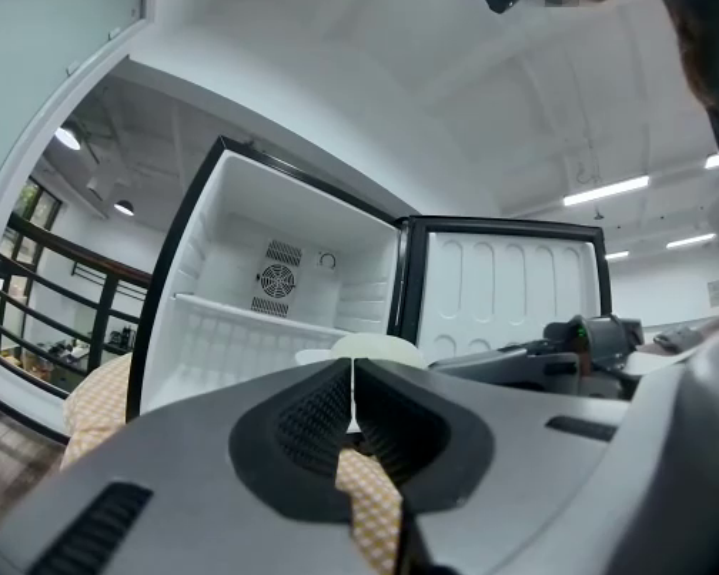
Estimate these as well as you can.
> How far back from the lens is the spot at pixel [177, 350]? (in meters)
0.353 meters
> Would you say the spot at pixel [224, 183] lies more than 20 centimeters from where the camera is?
Yes
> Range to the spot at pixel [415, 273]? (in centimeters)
39.8 centimeters
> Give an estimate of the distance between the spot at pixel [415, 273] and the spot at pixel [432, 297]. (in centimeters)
5.4 centimeters
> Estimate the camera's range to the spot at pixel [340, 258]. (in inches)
23.8 inches
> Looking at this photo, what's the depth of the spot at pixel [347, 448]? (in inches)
14.7 inches
